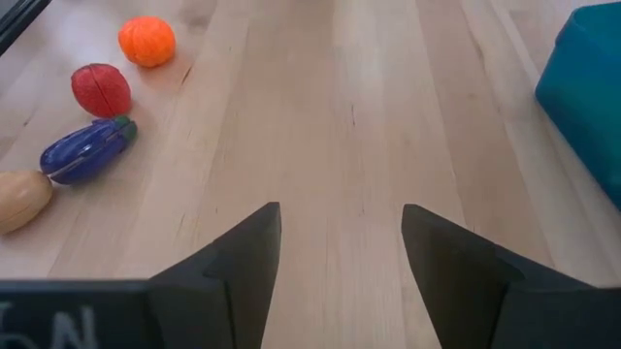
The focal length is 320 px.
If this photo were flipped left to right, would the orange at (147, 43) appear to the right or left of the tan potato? Left
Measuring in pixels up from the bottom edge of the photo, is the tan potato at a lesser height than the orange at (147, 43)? Yes
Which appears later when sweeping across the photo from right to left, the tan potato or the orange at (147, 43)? The tan potato
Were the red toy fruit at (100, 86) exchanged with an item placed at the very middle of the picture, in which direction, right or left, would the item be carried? Left
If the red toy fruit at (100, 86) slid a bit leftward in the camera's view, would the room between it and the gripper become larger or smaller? Larger
